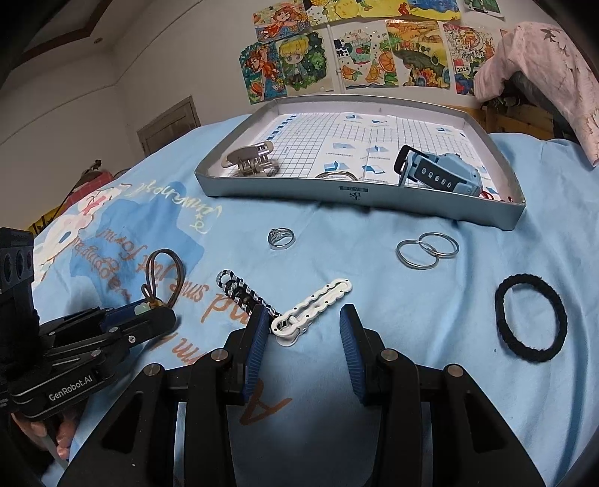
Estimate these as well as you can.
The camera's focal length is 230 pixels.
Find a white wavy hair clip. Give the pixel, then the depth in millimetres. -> x=312, y=308, 115 mm
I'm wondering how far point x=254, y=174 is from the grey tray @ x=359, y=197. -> It comes to 117 mm.
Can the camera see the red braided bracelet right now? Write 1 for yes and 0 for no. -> 0
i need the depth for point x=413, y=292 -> Approximately 110 mm.
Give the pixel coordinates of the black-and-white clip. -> x=243, y=294
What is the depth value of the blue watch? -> Depth: 143 mm.
